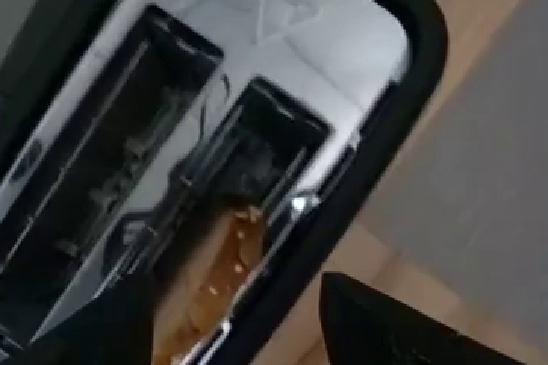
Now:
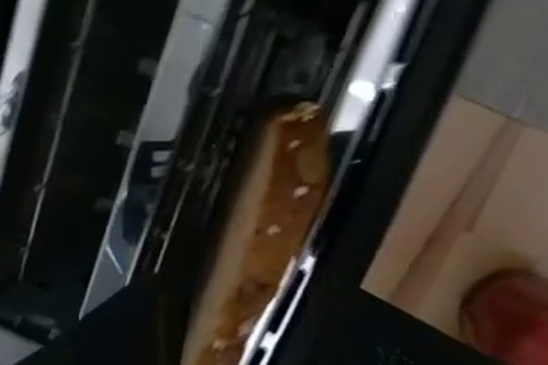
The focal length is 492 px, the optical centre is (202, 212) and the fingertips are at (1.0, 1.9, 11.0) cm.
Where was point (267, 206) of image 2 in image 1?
[212, 273]
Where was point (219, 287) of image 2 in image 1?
[159, 327]
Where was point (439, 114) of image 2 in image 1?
[339, 240]
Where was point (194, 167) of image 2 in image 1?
[157, 234]
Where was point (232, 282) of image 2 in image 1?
[176, 322]
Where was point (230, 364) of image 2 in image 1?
out of view
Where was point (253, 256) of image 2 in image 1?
[195, 306]
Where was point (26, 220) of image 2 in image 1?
[11, 242]
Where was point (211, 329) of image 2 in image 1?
[154, 355]
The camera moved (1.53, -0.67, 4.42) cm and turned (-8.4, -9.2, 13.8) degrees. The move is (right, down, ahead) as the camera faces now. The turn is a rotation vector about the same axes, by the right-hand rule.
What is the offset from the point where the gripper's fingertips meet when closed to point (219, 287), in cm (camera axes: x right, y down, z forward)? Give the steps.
In image 1: (159, 327)
Lens distortion: small
With the camera's turn undone = (159, 327) rotated by (8.4, 9.2, -13.8) degrees = (257, 251)
Disparity in x = 257 - 219 = 38 px
Pixels from centre = 257 - 202 = 55 px
Depth = (focal length * move right - pixels from centre * move ahead) / disparity = (492 * 1.53 - 55 * 4.42) / 38 = (752.76 - 243.1) / 38 = 509.66 / 38 = 13.4 cm
Right of the camera = (x - centre x) * depth / focal length = (219 - 202) * 13.4 / 492 = 0.5 cm
Down from the camera = (y - centre y) * depth / focal length = (287 - 212) * 13.4 / 492 = 2.0 cm
From the fingertips = (right, down, depth) - fingertips = (0.5, 2.0, 13.4) - (1.0, 1.9, 11.0) = (-0.5, 0.1, 2.4) cm
Would the fingertips close on that exact spot? no
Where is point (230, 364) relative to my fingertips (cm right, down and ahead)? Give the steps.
In image 1: out of view, so can't triangulate
Depth by eye ≈ 14.6 cm
Right of the camera = (x - centre x) * depth / focal length = (230 - 202) * 14.6 / 492 = 0.8 cm
Down from the camera = (y - centre y) * depth / focal length = (364 - 212) * 14.6 / 492 = 4.5 cm
From the fingertips = (right, down, depth) - fingertips = (0.8, 4.5, 14.6) - (1.0, 1.9, 11.0) = (-0.2, 2.6, 3.6) cm
Would the fingertips close on that exact spot? no
